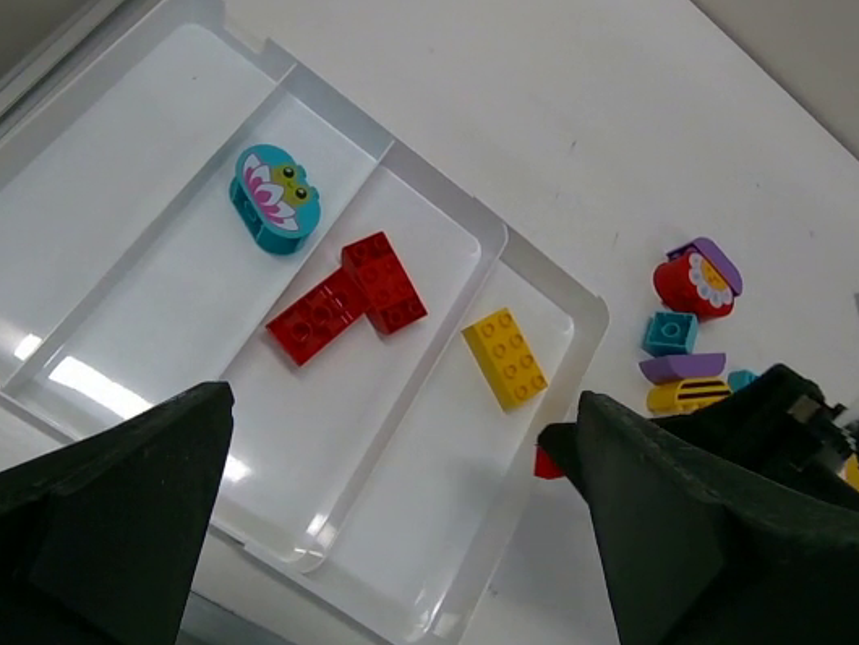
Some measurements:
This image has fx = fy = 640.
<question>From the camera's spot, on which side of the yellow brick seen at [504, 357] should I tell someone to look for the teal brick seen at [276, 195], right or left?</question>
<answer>left</answer>
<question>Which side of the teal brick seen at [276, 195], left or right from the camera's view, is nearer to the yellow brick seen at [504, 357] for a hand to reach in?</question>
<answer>right</answer>
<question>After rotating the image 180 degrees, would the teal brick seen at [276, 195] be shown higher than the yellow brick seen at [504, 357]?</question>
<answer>no</answer>
